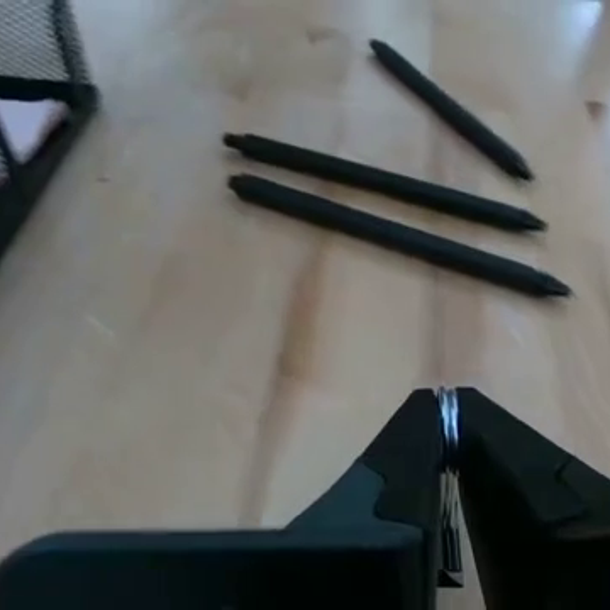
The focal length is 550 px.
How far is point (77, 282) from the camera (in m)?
0.18
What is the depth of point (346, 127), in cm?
26.4
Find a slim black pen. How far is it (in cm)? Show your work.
Position in the image: (424, 194)
Opposite edges: (223, 138), (545, 228)
Size in the image = sqrt((545 - 223)^2 + (228 - 138)^2) = 334 px
Actual size ≈ 14.2 cm
Distance from the camera = focal length * actual size / size in the image = 550 * 14.2 / 334 = 23.4 cm
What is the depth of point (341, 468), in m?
0.15
